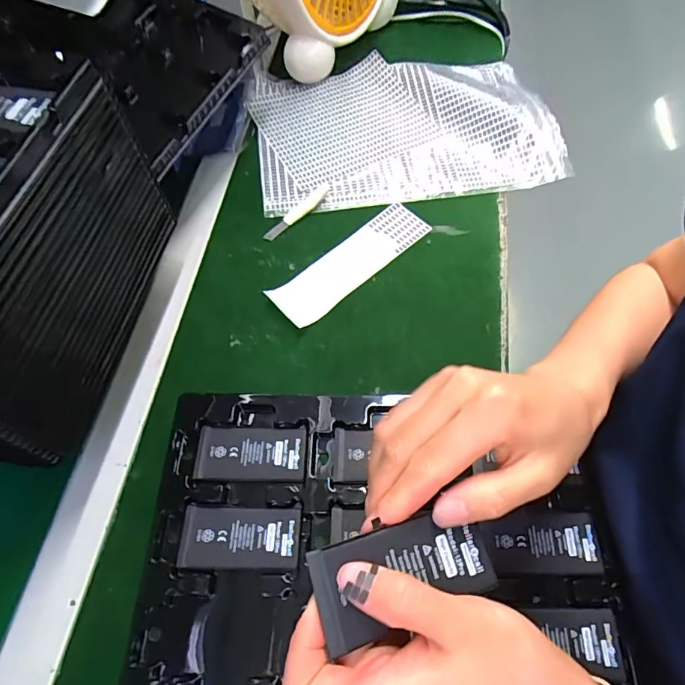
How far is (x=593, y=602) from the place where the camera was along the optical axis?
0.29 m

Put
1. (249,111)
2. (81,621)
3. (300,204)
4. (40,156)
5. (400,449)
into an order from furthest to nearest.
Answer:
(249,111), (300,204), (81,621), (40,156), (400,449)

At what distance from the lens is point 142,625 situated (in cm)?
30.0

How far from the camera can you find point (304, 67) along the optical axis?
58.5 centimetres

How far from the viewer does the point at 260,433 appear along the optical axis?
0.36 metres

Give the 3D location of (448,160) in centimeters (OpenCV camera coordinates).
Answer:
(12.0, -20.3, 53.0)

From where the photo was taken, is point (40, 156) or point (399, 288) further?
point (399, 288)

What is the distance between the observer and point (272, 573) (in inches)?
12.36

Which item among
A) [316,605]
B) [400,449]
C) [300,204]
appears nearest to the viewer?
[316,605]

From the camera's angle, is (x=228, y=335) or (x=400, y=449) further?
(x=228, y=335)

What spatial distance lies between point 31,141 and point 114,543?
0.27m

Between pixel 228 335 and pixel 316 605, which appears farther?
pixel 228 335

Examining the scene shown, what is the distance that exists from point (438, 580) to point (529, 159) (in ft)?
1.52

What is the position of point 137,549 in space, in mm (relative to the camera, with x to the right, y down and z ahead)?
(-152, 155, 331)

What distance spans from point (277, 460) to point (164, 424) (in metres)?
0.10

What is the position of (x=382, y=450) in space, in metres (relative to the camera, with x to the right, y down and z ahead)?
(0.021, 0.057, 0.232)

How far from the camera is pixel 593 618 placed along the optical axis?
0.944 feet

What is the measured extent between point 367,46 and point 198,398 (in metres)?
0.54

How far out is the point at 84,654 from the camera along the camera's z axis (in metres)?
0.30

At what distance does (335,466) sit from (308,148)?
1.214 ft

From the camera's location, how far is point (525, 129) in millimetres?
515

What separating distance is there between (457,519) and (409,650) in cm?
5.9

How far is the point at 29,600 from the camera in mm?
311
